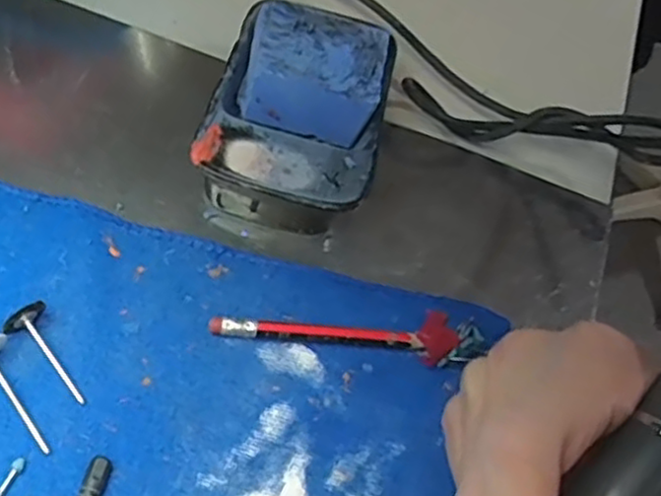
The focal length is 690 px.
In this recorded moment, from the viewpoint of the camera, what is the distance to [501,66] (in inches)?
21.93

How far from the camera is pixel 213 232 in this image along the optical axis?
309 mm

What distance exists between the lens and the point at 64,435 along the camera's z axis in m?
0.243

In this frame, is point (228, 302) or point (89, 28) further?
point (89, 28)

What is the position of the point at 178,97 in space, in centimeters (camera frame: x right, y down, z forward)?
(-8.0, -7.8, 35.2)

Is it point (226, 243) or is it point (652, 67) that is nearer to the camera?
point (226, 243)

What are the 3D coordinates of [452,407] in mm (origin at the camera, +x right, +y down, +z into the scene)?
(41, 56, 252)

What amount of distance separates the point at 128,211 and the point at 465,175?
177mm

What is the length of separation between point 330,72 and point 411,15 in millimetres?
236

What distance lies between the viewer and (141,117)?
34.0 centimetres

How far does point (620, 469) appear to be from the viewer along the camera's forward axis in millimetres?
195

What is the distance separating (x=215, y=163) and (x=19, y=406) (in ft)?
0.413

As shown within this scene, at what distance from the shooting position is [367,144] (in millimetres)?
319

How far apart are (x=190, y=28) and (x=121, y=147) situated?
0.337ft

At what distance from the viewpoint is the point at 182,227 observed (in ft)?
1.008

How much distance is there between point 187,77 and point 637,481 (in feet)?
0.901

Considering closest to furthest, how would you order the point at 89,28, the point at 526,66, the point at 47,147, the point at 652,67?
the point at 47,147 → the point at 89,28 → the point at 526,66 → the point at 652,67

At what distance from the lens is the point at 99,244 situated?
0.941 ft

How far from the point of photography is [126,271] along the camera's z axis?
0.285 meters

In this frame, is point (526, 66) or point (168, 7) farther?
point (526, 66)

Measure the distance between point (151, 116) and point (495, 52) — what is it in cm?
30.7

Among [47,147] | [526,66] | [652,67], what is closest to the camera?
[47,147]

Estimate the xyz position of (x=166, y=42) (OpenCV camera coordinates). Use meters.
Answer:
(-0.091, -0.113, 0.372)
